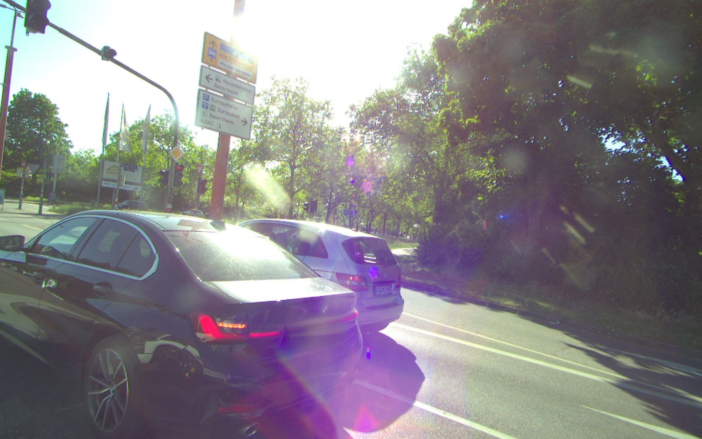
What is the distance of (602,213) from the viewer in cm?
1468

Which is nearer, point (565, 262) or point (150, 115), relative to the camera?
point (565, 262)

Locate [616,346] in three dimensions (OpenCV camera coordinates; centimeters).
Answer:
(552, 253, 796)

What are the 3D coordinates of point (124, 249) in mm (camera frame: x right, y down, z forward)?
(-1616, 206, 2802)

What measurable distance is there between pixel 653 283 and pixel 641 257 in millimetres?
1369

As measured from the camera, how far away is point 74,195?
5964cm

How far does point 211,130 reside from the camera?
1296cm

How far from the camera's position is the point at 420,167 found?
3070 centimetres

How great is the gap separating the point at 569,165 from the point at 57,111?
228 feet

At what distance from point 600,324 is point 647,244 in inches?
215

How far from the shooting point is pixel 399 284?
592cm

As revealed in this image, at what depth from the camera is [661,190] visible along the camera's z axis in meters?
11.1

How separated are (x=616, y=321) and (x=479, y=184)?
6178mm

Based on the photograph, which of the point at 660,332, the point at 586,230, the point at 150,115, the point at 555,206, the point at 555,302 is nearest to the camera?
the point at 660,332

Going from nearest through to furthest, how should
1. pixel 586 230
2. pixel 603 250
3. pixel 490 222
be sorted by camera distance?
pixel 603 250 → pixel 586 230 → pixel 490 222

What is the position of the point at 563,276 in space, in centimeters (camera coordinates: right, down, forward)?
(692, 180, 1262)

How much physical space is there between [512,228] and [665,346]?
904 centimetres

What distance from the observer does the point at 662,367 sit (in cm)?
661

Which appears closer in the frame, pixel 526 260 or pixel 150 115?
pixel 526 260

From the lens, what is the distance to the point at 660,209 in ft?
44.7

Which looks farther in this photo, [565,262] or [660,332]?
[565,262]

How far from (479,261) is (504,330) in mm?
7766

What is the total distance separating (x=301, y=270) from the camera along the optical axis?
3.43 metres
